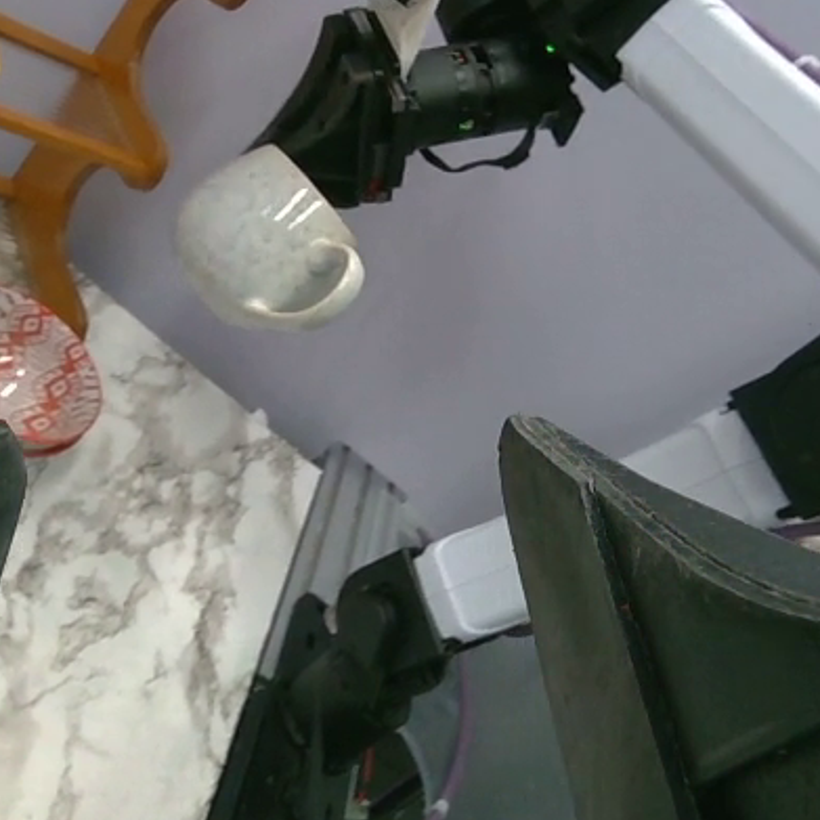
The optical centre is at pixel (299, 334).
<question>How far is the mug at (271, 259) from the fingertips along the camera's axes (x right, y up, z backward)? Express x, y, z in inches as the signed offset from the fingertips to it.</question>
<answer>(-0.3, 2.3, -11.3)</answer>
